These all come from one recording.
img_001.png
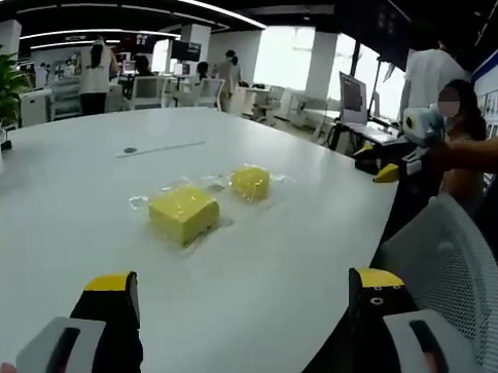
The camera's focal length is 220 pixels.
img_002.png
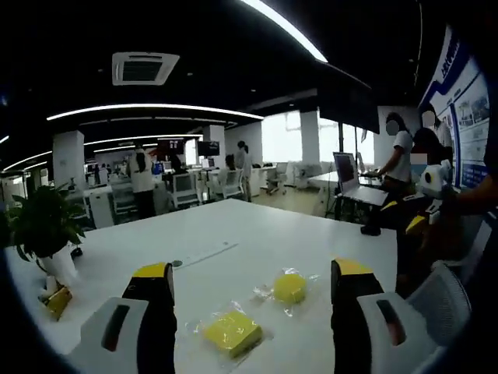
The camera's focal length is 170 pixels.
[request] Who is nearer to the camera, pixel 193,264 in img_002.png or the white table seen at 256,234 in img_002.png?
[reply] Pixel 193,264 in img_002.png.
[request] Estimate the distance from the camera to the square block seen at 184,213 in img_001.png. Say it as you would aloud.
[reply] Two hundred eighty-six millimetres.
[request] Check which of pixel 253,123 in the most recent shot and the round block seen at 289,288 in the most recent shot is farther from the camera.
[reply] Pixel 253,123 in the most recent shot.
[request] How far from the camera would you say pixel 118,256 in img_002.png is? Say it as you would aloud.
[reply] Four hundred thirty-six millimetres.
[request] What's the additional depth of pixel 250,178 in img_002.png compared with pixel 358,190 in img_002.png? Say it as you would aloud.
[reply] Three thousand eighty-nine millimetres.
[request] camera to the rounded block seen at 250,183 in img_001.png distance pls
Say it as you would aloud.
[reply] Four hundred fifteen millimetres.
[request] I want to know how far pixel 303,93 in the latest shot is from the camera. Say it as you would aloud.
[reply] Three thousand six hundred eighty-eight millimetres.
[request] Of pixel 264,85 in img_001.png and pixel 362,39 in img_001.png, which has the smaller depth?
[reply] Pixel 362,39 in img_001.png.
